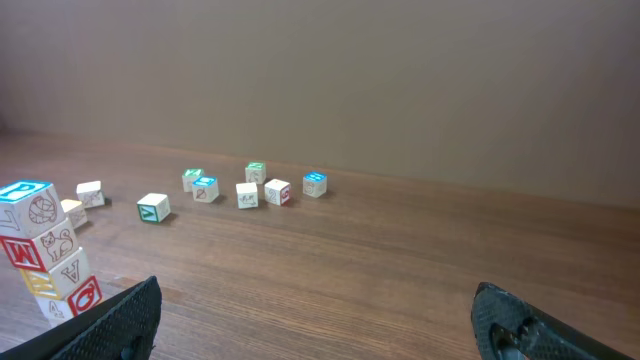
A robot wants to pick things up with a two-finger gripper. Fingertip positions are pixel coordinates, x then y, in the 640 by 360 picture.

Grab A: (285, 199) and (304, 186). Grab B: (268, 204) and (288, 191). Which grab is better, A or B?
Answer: B

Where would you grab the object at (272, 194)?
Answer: [[270, 204], [292, 193]]

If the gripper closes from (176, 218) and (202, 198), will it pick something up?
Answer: No

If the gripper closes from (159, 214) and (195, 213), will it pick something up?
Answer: No

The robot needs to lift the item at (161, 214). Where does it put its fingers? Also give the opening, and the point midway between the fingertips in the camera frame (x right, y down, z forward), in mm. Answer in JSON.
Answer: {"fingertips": [[142, 224], [172, 203]], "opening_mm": 62, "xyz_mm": [-230, 49, 469]}

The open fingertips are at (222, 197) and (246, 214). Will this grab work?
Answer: No

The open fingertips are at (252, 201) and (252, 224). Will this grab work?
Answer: No

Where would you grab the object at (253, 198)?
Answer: [[233, 194], [256, 211]]

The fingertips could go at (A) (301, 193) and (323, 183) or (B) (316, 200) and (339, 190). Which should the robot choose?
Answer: A

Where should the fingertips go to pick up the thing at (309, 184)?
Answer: [[297, 188], [331, 189]]

